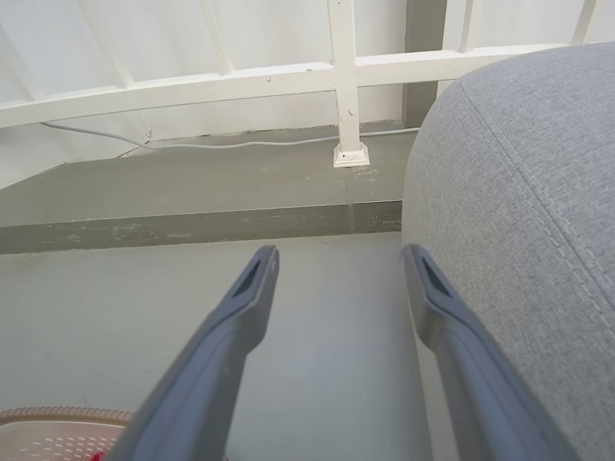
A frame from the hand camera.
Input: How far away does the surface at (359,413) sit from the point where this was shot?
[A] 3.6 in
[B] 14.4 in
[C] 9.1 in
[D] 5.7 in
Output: B
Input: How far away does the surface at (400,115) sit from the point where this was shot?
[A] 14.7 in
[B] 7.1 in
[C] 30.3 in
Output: C
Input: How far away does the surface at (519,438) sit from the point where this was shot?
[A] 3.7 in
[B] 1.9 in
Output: B
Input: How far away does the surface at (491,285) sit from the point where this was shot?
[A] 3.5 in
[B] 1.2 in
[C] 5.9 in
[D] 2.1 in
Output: C
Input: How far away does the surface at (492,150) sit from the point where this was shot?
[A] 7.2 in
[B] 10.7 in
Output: A
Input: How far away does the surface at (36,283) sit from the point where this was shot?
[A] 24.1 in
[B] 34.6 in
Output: A
